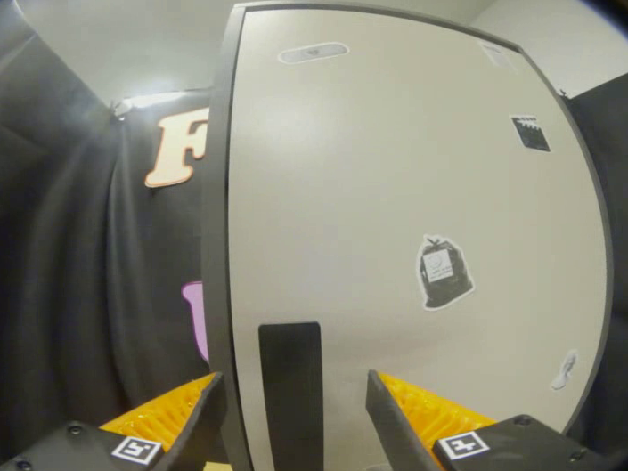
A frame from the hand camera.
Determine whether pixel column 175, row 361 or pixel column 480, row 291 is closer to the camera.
pixel column 480, row 291
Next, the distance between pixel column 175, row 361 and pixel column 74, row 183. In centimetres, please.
62.9
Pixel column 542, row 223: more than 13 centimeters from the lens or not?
Yes
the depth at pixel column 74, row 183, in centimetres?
58.6
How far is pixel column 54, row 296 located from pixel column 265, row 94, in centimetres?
69.6
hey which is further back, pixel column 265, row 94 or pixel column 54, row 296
pixel column 54, row 296
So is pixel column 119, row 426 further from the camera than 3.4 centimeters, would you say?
Yes
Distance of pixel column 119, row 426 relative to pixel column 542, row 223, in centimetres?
30.9
